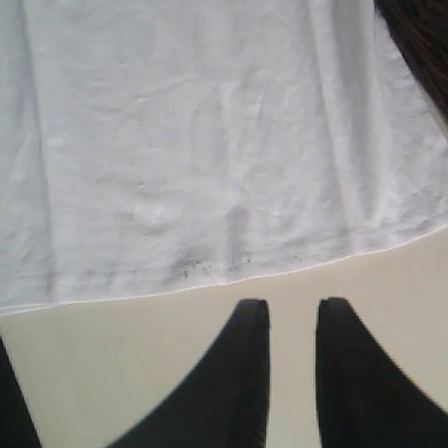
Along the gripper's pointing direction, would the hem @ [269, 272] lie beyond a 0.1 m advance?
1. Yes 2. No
1
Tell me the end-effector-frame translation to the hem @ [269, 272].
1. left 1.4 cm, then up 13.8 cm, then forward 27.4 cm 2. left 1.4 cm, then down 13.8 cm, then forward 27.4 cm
2
